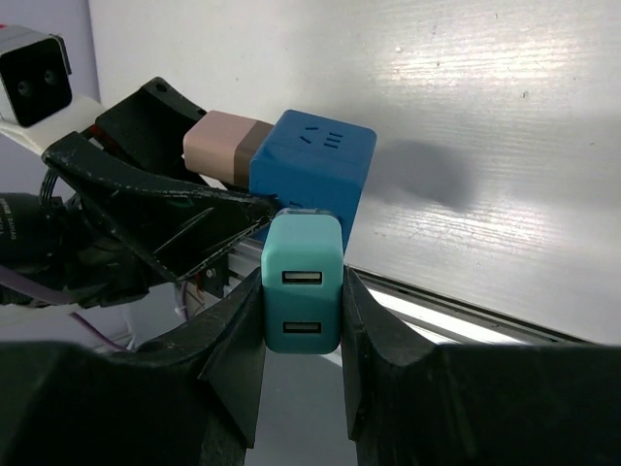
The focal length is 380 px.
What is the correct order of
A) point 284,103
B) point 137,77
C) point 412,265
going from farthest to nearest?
point 137,77 → point 284,103 → point 412,265

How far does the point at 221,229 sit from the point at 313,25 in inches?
8.06

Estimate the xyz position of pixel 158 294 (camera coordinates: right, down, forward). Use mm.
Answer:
(-268, 106, 636)

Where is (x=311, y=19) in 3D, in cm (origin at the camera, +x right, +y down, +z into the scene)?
(-0.5, -17.7, 31.6)

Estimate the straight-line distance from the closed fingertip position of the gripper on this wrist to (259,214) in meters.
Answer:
0.067

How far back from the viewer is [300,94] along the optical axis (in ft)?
1.115

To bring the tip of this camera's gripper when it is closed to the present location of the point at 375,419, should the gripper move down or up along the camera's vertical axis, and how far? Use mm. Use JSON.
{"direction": "down", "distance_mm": 18}

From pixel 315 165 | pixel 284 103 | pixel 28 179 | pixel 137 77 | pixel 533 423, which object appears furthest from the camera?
pixel 28 179

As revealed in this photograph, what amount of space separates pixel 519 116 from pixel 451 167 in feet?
0.168

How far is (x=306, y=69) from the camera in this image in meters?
0.330

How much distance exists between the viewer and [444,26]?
243mm

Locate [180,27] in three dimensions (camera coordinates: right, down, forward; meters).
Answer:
(-0.166, -0.246, 0.455)

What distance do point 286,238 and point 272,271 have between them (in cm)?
1.2

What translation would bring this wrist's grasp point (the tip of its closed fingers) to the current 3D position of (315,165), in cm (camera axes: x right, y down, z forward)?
(0.4, -5.2, 4.5)

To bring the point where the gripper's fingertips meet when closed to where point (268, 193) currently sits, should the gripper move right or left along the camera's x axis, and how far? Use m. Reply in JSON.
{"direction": "left", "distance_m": 0.021}

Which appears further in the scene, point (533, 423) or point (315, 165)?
point (315, 165)

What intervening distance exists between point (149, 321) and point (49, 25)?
1.708 feet

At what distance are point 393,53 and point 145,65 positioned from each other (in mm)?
412

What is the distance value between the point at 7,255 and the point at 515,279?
32.3cm

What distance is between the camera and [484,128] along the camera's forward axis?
0.781ft

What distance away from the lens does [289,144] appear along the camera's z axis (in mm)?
204

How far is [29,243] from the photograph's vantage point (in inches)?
9.71

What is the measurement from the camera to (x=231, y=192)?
20.3 centimetres

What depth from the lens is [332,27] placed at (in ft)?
0.996

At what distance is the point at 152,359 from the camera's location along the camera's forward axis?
66 mm

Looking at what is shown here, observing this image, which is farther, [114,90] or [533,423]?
[114,90]

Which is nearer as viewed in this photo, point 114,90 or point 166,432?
point 166,432
